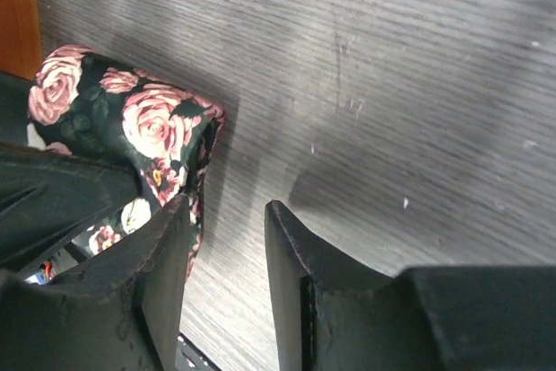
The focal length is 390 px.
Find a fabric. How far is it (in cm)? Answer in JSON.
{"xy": [113, 117], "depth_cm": 14.7}
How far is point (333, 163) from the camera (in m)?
0.131
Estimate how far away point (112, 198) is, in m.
0.150
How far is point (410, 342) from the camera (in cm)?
3.8
